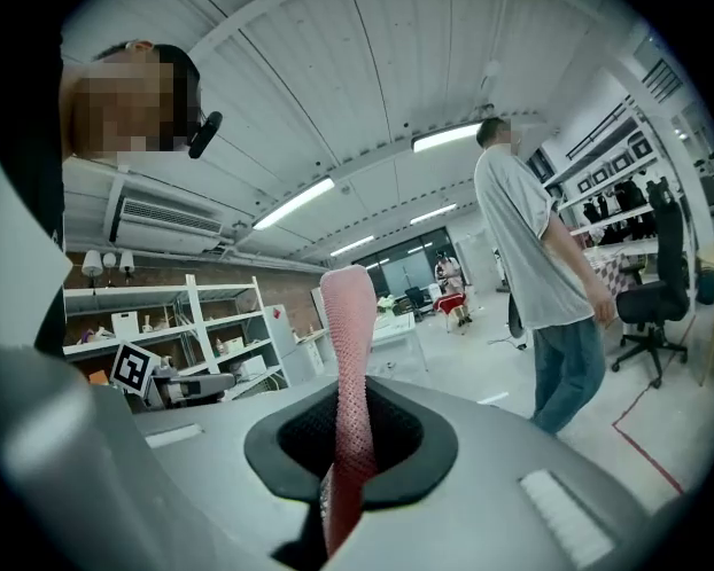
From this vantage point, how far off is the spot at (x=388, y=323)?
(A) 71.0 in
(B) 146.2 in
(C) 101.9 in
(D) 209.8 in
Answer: (A) 71.0 in
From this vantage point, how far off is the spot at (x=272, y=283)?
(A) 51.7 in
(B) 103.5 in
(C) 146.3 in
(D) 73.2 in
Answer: (C) 146.3 in
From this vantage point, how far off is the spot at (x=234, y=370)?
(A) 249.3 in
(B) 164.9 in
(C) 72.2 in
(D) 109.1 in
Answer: (C) 72.2 in
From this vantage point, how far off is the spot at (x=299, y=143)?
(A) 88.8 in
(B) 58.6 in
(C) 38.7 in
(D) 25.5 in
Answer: (B) 58.6 in
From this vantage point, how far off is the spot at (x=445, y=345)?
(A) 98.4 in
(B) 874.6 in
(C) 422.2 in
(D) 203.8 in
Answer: (A) 98.4 in
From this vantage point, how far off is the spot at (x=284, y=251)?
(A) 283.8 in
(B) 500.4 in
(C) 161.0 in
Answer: (C) 161.0 in
